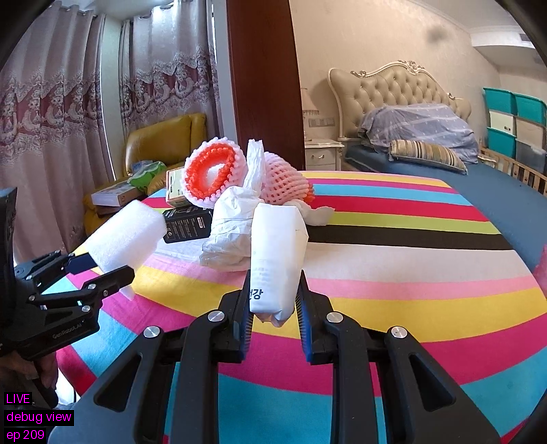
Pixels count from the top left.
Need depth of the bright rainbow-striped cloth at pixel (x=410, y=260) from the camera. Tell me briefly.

Approximately 19.9 cm.

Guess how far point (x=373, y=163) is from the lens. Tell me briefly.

Somewhere near 135.2 cm.

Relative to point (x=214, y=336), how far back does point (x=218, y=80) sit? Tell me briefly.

Roughly 128.1 cm farther from the camera.

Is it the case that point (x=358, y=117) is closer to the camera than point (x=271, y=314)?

No

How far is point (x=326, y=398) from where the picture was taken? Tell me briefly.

Looks like 9.6 cm.

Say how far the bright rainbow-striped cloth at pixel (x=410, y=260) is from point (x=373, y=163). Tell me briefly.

My estimate is 136.6 cm.

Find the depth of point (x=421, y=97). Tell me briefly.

It's about 154.4 cm away.

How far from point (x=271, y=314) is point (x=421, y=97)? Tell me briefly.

roughly 257.5 cm

